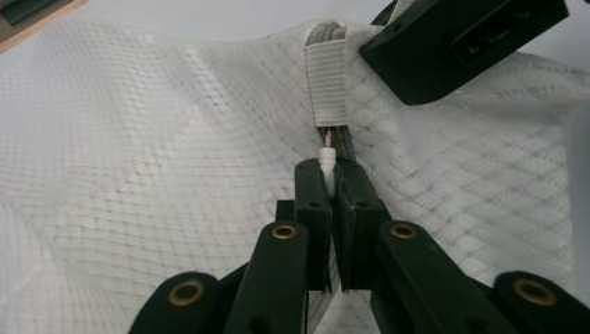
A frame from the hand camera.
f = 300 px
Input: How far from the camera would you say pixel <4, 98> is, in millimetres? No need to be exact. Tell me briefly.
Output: The distance from the camera to pixel <4, 98> is 232 mm.
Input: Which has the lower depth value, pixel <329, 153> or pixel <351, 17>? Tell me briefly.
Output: Of pixel <329, 153> and pixel <351, 17>, the camera is closer to pixel <329, 153>.
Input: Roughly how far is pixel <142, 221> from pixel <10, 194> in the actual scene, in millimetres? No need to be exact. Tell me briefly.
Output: Measured point to point, pixel <142, 221> and pixel <10, 194> are 93 mm apart.
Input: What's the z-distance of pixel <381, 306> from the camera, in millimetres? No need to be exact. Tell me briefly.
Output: Pixel <381, 306> has a depth from the camera of 68 mm.
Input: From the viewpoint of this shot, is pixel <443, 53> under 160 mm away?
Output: Yes
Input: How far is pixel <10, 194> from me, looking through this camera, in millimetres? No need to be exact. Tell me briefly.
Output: Pixel <10, 194> is at a depth of 171 mm.
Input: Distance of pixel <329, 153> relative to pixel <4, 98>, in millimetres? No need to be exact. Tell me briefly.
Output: The distance of pixel <4, 98> from pixel <329, 153> is about 275 mm.
